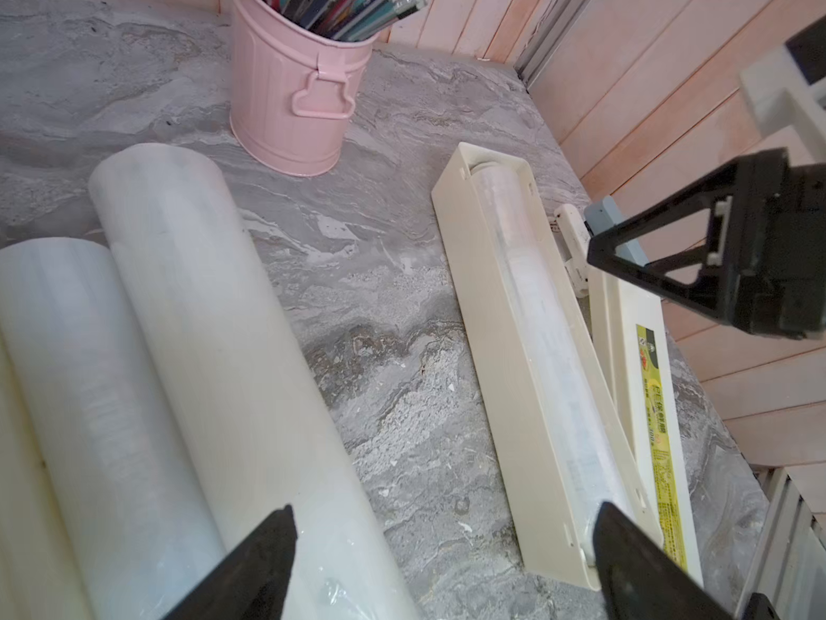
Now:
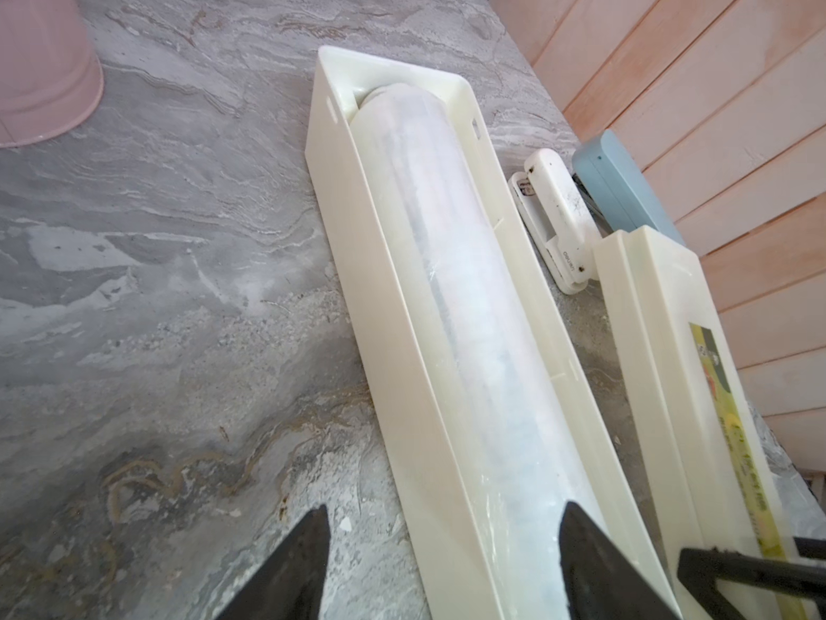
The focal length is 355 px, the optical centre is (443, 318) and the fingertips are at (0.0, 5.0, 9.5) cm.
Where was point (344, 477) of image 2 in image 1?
[450, 364]
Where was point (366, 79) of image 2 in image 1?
[476, 158]
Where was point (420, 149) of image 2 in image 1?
[502, 198]
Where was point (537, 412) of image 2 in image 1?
[561, 347]
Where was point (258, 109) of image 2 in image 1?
[406, 165]
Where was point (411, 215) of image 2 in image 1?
[497, 231]
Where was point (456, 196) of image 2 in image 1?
[522, 223]
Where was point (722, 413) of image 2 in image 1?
[647, 377]
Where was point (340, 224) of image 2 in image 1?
[455, 234]
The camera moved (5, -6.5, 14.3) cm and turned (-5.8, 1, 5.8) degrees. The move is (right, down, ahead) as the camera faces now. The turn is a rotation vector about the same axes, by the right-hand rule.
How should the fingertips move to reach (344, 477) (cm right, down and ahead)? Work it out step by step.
Same point in image 1: (450, 364)
Lens distortion: small
Corrected for the turn = (450, 364) rotated by (5.8, -1, -5.8) degrees = (447, 327)
Parallax in y = 327 - 477 = -150 px
Pixels from centre = 327 - 318 = 9 px
Depth = (focal length * move down - pixels from centre * move ahead) / parallax = (355 * (-6.5) - 9 * 14.3) / (-150) = (-2307.5 - 128.7) / (-150) = -2436.2 / (-150) = 16.2 cm
Right of the camera: about -4.5 cm
Down from the camera: about 6.8 cm
Offset = (right, down, depth) - fingertips = (-4.5, 6.8, 16.2) - (0.0, 5.0, 9.5) = (-4.5, 1.8, 6.7) cm
Would the fingertips close on that exact spot? no
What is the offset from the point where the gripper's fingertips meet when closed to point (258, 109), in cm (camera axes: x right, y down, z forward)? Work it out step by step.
Same point in image 1: (406, 165)
Lens distortion: small
Corrected for the turn = (406, 165) rotated by (5.8, -1, -5.8) degrees = (380, 125)
Parallax in x = 380 - 258 = 122 px
Pixels from centre = 380 - 443 = -63 px
Depth = (focal length * move right - pixels from centre * move ahead) / parallax = (355 * 5 - (-63) * 14.3) / 122 = (1775 - (-900.9)) / 122 = 2675.9 / 122 = 21.9 cm
Right of the camera: about -11.3 cm
Down from the camera: about -12.0 cm
Offset = (right, down, depth) - fingertips = (-11.3, -12.0, 21.9) - (0.0, 5.0, 9.5) = (-11.3, -17.0, 12.4) cm
Would the fingertips close on that exact spot? no
